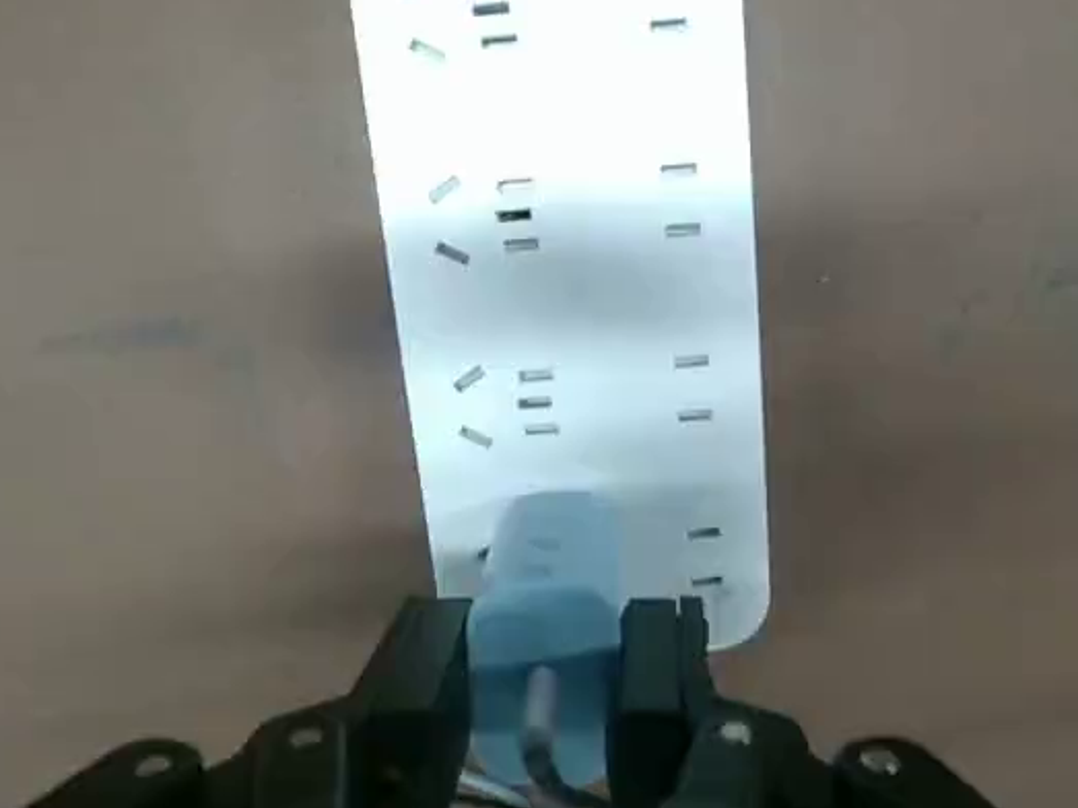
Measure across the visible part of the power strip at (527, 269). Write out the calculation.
True size ≈ 8.0 cm
Endpoints: (391, 278), (755, 255)
Size in pixels = √((755 - 391)² + (278 - 255)²) = 365 px
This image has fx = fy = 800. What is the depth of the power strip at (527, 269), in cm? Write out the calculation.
Distance = focal length × true size / size in pixels = 800 × 8.0 / 365 = 17.5 cm
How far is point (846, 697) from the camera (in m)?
0.227
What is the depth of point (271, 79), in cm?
18.5
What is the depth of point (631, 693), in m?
0.114
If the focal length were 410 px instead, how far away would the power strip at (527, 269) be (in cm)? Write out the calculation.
Distance = focal length × true size / size in pixels = 410 × 8.0 / 365 = 9.0 cm
